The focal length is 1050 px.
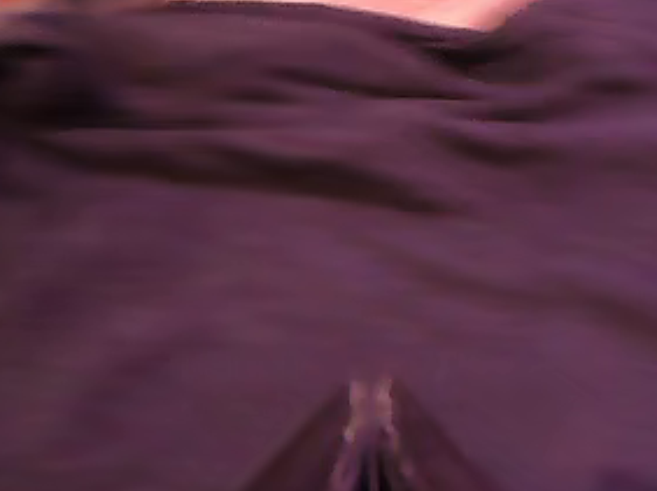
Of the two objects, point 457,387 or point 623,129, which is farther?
point 623,129

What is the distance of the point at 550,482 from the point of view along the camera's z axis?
0.35 metres

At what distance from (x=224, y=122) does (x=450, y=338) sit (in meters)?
0.14

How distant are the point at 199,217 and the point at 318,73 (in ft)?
0.30

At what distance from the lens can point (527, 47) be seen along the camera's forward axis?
0.47 metres

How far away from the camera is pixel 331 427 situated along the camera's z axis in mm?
116

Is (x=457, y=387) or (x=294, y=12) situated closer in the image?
(x=457, y=387)

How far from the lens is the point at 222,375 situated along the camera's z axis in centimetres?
37.1

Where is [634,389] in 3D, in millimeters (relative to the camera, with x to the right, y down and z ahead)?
(108, 51, 376)

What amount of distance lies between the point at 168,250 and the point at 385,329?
91 mm

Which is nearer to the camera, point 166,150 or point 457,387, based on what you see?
point 457,387

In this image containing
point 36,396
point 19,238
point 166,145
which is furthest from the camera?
point 166,145

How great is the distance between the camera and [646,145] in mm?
433

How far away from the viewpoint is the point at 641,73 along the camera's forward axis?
45.5 cm

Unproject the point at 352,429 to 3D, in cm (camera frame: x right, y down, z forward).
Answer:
(0.3, 2.0, 11.5)

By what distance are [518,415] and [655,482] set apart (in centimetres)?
4.8

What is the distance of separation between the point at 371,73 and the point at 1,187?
0.549 feet

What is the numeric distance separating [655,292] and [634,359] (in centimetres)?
3.2

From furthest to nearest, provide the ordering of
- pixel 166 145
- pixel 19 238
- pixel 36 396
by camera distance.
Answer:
pixel 166 145, pixel 19 238, pixel 36 396

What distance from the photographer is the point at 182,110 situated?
0.45 m

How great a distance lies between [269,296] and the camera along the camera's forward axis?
39.9 centimetres

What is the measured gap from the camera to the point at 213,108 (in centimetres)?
45.3

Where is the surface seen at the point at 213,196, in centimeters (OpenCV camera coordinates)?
(-4.8, -2.0, 43.6)
